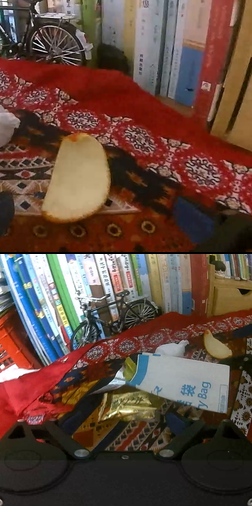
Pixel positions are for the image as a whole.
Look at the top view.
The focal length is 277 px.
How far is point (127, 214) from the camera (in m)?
0.163
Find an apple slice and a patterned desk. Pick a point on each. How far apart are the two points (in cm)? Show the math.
Apple slice: at (78, 178), depth ≈ 17.1 cm
Patterned desk: at (230, 174), depth ≈ 17.7 cm
Offset in the image plane ≈ 10.6 cm
Depth offset = 17.7 − 17.1 = 0.6 cm
Straight-line distance = √(offset in the image plane² + depth offset²) = √(10.6² + 0.6²) = 10.6 cm
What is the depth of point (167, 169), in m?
0.188
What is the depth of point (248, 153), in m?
0.187
